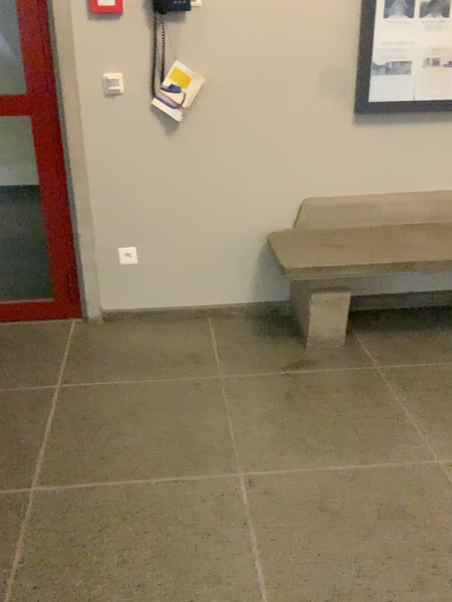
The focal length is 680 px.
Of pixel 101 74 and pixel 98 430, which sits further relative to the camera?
pixel 101 74

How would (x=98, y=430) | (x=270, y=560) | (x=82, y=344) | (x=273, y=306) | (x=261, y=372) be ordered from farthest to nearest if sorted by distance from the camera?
(x=273, y=306)
(x=82, y=344)
(x=261, y=372)
(x=98, y=430)
(x=270, y=560)

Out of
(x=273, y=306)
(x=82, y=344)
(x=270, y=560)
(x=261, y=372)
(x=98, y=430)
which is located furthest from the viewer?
(x=273, y=306)

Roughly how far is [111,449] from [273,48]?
6.11ft

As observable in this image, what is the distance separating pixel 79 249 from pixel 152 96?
2.67ft

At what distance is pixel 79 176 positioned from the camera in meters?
3.15

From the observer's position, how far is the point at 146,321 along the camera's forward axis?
3.41m

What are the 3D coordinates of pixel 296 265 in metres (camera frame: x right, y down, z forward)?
(0.30, -0.16, 2.94)

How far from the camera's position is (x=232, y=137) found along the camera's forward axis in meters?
3.16

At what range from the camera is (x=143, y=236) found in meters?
3.31

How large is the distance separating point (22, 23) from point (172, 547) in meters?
2.27

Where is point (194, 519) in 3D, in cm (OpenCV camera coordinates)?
(-10, 68, 208)

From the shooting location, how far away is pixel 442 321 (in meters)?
3.38

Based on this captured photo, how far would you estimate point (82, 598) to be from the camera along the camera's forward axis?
1790 mm

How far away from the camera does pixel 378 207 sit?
331cm

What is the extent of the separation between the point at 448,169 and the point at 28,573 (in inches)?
102

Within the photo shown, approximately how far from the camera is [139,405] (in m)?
2.71

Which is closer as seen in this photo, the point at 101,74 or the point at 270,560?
the point at 270,560

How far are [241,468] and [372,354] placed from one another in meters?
1.04

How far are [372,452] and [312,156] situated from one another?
1.48 metres

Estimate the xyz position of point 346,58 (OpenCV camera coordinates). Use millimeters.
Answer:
(541, -1087, 3069)

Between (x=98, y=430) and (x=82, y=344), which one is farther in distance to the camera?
(x=82, y=344)

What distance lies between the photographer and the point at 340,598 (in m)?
1.79
